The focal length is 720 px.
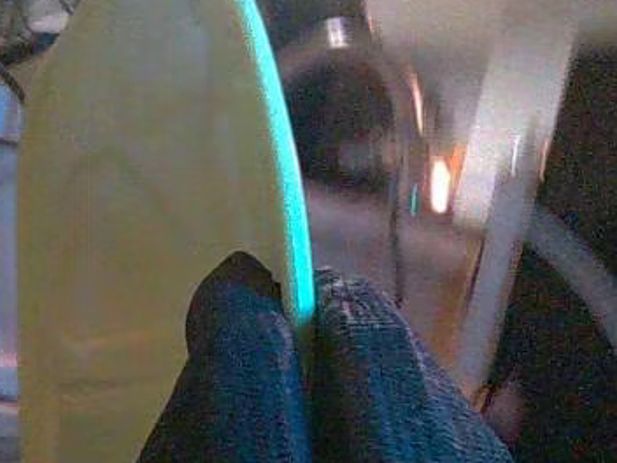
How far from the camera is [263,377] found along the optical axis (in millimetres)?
69

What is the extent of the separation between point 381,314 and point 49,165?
0.15 meters

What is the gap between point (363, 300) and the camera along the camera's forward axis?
0.271 ft

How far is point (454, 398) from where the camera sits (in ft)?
0.23

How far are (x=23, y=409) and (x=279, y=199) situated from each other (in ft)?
0.53

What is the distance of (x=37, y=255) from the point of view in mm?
210

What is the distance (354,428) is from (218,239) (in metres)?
0.07

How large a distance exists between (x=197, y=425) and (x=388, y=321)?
2.5 cm

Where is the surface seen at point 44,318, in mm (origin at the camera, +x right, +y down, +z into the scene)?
(-79, 26, 205)

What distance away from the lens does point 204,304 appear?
8.2 centimetres

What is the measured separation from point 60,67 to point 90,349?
81 millimetres

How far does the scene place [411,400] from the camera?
0.07 m

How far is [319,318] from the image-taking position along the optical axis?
0.271 feet

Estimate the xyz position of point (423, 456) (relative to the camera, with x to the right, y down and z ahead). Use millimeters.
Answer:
(10, 20, 63)

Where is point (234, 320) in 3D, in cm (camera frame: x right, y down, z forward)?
(-0.8, 1.0, 7.6)

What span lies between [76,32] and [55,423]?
11.0 cm

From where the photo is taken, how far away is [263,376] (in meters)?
0.07

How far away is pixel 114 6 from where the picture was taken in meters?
0.17
